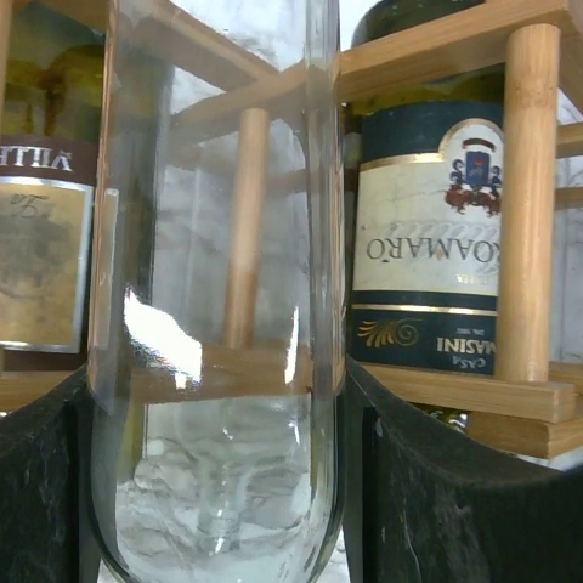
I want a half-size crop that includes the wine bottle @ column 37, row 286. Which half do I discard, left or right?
right

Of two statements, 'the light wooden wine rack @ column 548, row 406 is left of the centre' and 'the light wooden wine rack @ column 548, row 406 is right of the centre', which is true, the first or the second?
the second

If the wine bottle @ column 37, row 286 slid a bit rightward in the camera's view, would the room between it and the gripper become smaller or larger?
smaller

